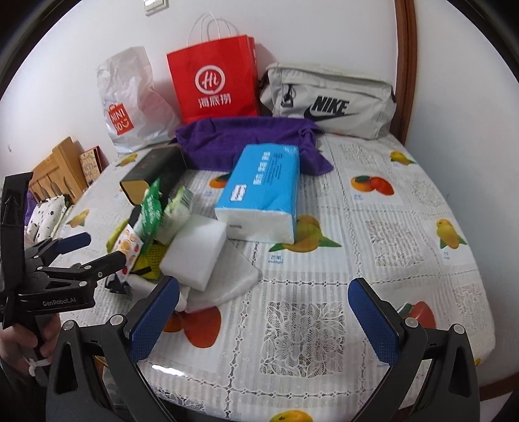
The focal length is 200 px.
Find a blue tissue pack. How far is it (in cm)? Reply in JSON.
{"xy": [258, 200], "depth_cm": 21.7}
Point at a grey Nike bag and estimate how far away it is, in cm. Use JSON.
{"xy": [344, 103], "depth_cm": 39.8}
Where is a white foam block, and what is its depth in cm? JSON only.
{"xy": [190, 258], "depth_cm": 19.4}
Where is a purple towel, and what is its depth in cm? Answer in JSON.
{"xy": [213, 144], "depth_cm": 45.3}
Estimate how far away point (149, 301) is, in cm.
7.6
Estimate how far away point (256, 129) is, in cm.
48.8
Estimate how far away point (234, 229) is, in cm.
23.9
